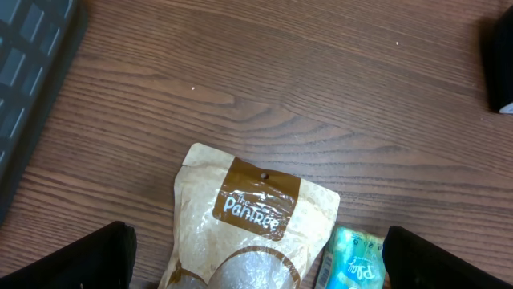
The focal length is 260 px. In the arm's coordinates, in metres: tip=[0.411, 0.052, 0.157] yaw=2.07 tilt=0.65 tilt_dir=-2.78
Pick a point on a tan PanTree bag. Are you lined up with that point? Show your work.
Tan PanTree bag: pixel (249, 234)
Spot straight below the gripper: (240, 211)
Gap right in the image ~ 0.008 m
Gap up in the image ~ -0.018 m
Image right, in the arm's axes = (cos(yaw), sin(yaw)) = (cos(2.07), sin(2.07)) = (-0.479, 0.878)
Image up, in the arm's axes = (-sin(yaw), cos(yaw)) = (-0.878, -0.479)
Move = gap right * image right + gap up * image up = 0.008 * (-0.479, 0.878) + (-0.018) * (-0.878, -0.479) = (0.012, 0.016) m
Target = tip + move = (0.411, 0.052) + (0.012, 0.016) = (0.423, 0.068) m
Length of the move = sqrt(0.012**2 + 0.016**2) = 0.02000 m
Lined up (within 0.02 m)? 0.02000 >= 0.02, so no
